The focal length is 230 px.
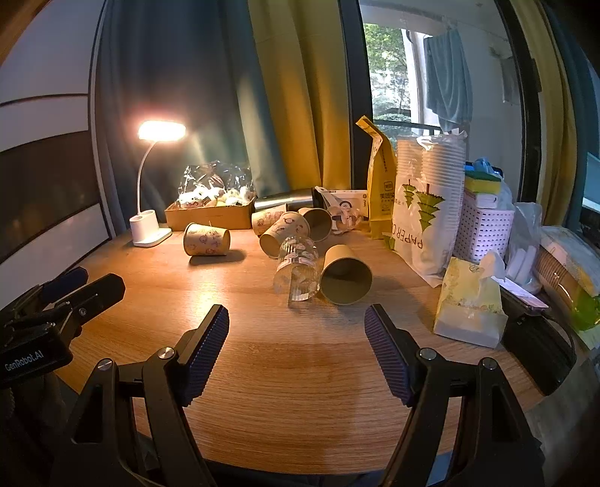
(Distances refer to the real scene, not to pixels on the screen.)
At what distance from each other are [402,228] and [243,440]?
38.0cm

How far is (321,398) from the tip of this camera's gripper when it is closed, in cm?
12.0

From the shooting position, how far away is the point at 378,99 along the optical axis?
1.76 meters

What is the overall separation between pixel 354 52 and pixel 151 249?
0.75 metres

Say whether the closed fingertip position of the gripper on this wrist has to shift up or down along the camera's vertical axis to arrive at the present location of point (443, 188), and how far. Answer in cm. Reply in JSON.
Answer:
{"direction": "up", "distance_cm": 11.9}

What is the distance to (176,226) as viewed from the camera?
0.59 meters

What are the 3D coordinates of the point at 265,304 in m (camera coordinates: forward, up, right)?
(0.317, -0.082, -0.043)

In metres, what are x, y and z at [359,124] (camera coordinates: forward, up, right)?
(0.421, 0.256, 0.133)

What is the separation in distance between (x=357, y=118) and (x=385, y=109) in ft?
5.67

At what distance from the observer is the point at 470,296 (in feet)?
0.65

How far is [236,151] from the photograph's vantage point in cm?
63.2

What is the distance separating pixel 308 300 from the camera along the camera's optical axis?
320 millimetres

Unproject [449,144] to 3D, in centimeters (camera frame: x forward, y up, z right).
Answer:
(24.9, 14.4, 21.5)

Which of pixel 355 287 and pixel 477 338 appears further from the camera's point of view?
pixel 355 287

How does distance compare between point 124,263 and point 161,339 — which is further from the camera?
point 124,263

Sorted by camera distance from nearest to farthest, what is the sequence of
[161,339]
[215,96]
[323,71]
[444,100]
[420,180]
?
[161,339] < [420,180] < [323,71] < [215,96] < [444,100]

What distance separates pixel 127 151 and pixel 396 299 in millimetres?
798

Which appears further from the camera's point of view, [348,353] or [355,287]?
[355,287]

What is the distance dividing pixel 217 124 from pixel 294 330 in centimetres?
59.3

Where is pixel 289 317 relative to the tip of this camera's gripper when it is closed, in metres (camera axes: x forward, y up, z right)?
(0.162, -0.055, -0.010)

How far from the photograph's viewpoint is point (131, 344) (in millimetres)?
233

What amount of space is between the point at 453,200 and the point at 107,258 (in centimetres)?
76.5

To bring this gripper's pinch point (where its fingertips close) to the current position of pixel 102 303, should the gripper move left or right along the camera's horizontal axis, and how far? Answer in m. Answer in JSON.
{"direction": "left", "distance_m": 0.119}

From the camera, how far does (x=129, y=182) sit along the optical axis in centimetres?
59.5

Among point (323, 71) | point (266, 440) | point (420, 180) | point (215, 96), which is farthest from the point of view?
point (215, 96)

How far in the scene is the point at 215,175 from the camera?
0.61m

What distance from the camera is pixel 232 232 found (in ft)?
1.88
